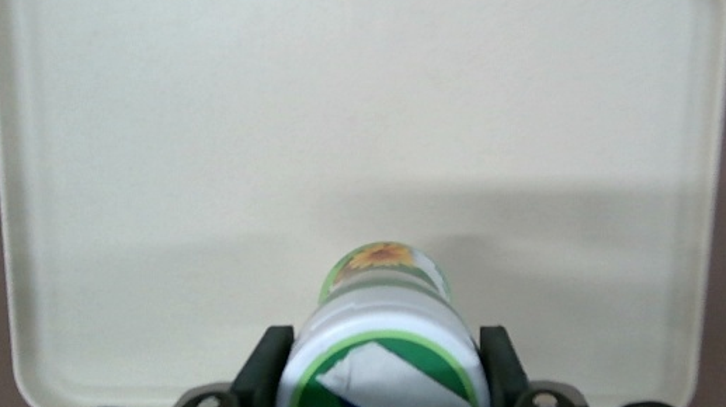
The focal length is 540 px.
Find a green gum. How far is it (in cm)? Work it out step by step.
Pixel: (382, 390)
Opposite edges: (284, 368), (482, 368)
Span in pixels = 482 - 284 = 198 px
True span: about 4.7 cm
Distance = focal length * true span / span in pixels = 540 * 4.7 / 198 = 12.8 cm
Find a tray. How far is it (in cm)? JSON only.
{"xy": [363, 90], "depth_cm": 29.2}
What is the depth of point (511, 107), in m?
0.295
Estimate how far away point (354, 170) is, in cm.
29.8
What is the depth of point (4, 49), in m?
0.282
